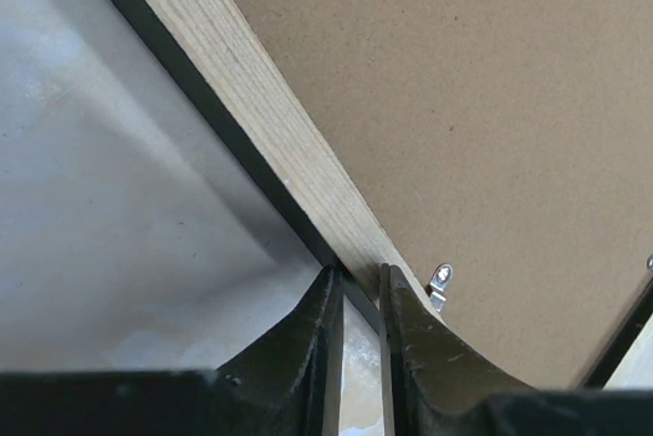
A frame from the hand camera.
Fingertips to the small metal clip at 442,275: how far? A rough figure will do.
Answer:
About 2 in
